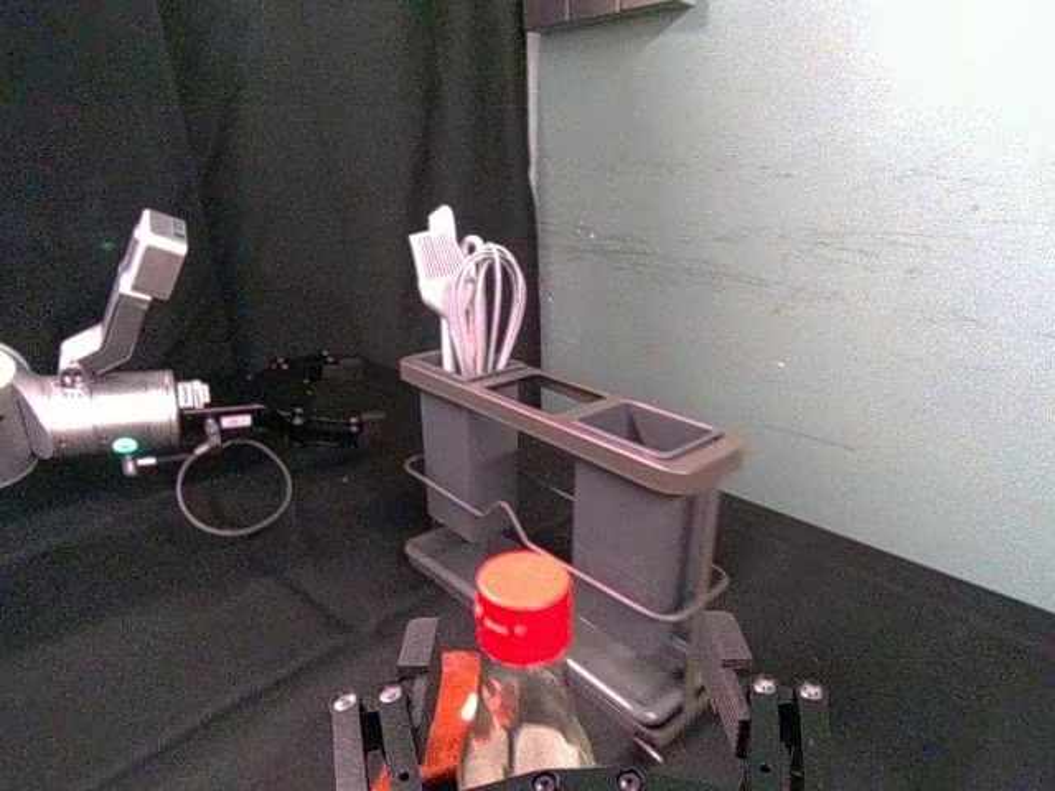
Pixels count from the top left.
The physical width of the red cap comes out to 2.9 centimeters.
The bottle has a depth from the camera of 20.0 centimeters.
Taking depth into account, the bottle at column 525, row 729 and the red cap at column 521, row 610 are 4.4 centimeters apart.
